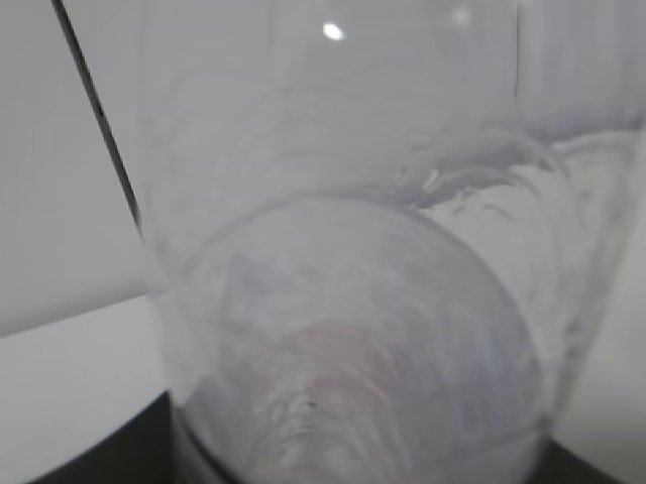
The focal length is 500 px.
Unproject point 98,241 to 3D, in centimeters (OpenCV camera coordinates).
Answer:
(-18.3, 1.3, 40.7)

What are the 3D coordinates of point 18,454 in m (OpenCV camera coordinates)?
(-0.173, 0.130, 0.284)

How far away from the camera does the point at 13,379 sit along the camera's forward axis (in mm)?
344

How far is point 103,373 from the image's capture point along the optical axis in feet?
1.110

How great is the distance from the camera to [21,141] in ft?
1.172

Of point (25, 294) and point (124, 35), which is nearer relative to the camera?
point (124, 35)

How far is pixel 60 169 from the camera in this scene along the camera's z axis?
37.4cm

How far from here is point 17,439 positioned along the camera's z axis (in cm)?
29.4

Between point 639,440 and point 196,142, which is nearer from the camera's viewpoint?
point 639,440

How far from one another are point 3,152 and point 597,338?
416 mm

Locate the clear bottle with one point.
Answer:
(343, 303)

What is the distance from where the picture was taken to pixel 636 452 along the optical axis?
0.238 meters

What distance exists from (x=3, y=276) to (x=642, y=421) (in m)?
0.438

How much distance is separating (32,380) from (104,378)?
53 millimetres

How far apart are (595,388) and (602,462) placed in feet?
0.157

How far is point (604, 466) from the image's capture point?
23.4 cm

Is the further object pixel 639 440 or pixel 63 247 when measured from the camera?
pixel 63 247

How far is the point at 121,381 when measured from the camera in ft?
1.079
